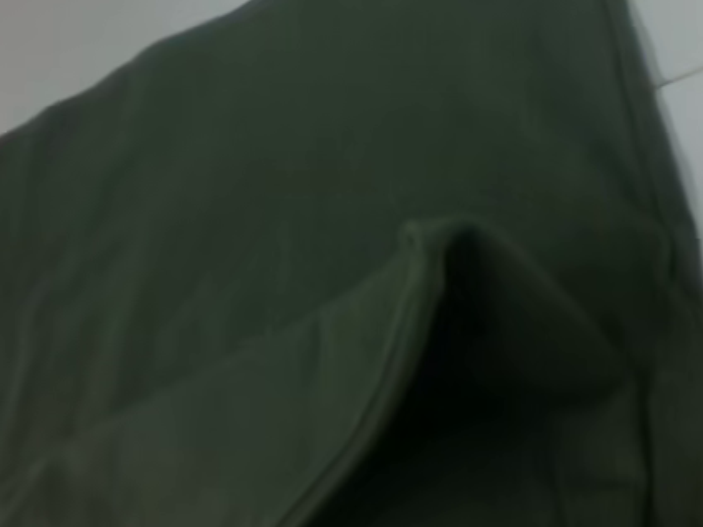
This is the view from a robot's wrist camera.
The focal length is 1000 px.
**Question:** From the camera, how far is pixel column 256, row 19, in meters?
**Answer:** It's 0.528 m away.

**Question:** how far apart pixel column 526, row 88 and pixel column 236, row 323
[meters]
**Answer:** I get 0.142 m.

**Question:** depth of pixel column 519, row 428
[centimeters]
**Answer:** The camera is 29.1 cm from pixel column 519, row 428.

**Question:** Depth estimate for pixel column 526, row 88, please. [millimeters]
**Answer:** It's 374 mm away.

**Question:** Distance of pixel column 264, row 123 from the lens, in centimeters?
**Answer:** Maybe 46.2 cm.

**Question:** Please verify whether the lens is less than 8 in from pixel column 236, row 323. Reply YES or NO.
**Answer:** NO

